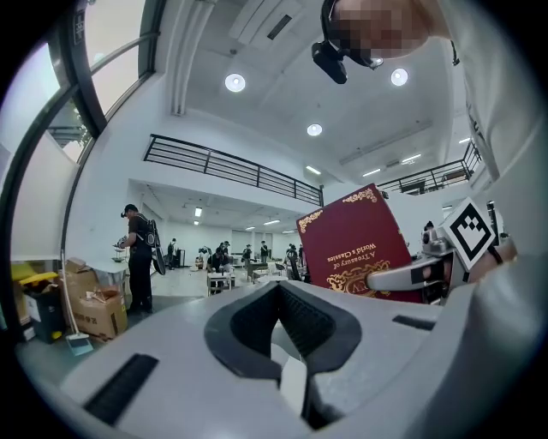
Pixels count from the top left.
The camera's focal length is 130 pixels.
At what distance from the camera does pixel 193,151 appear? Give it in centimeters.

Approximately 294.0 cm

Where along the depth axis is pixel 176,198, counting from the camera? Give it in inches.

Approximately 149.8 in

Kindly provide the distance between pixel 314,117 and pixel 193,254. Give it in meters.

Approximately 8.963 m

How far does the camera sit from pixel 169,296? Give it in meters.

Approximately 2.480 m

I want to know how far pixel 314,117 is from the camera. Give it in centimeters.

Approximately 430.8 cm

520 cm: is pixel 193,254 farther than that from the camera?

Yes

